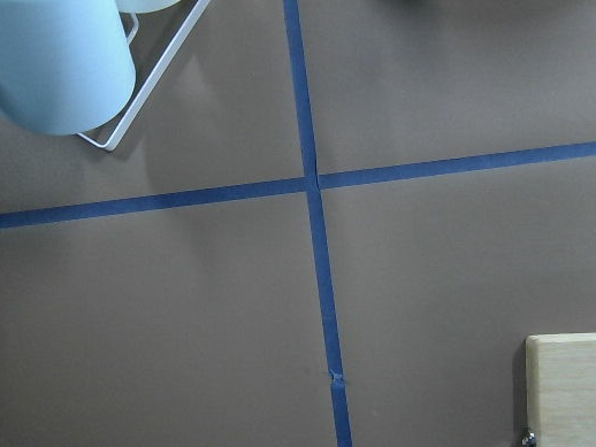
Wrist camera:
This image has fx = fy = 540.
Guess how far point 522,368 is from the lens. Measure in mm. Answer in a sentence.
Point 522,368 appears at a camera distance of 361 mm.
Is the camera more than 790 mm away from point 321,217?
No.
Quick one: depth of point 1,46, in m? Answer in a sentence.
The distance from the camera to point 1,46 is 0.231 m.
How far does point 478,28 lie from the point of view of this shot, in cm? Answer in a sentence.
Looking through the camera, point 478,28 is about 37.0 cm away.
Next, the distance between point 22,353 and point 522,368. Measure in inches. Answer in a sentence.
A straight line from point 22,353 to point 522,368 would be 13.3 in long.
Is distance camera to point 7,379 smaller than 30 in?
Yes.
